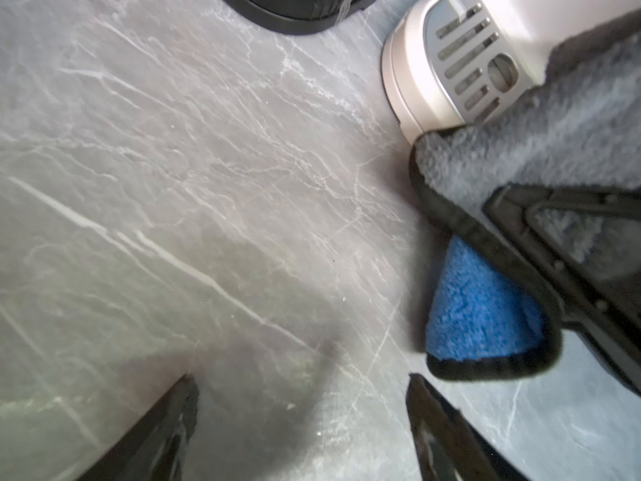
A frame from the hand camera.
Looking at this photo, what's the depth of the spot at pixel <589, 201>, in centimetres? Just the number.
10.1
What distance separates the spot at pixel <262, 403> from the camera, in centimetres? Just the number.
10.6
Distance of the spot at pixel <412, 75> from the lens, in centimetres? Just the number.
14.5
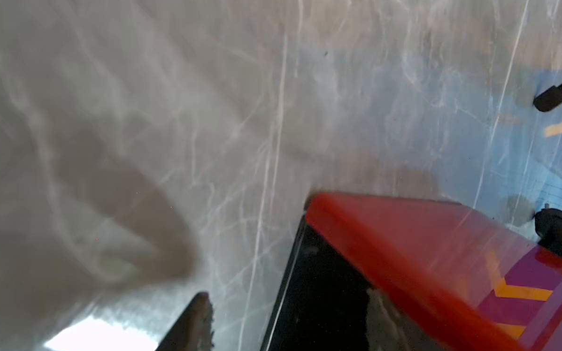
Looking at this photo, what's the depth of the spot at pixel <345, 5>, in centimetres? Just the number.
11.0
What distance separates the spot at pixel <71, 78> from the camera, in centimetres? Just the number.
7.1
Distance of the spot at pixel <334, 167> from the lens, in centimetres? Just the number.
13.7
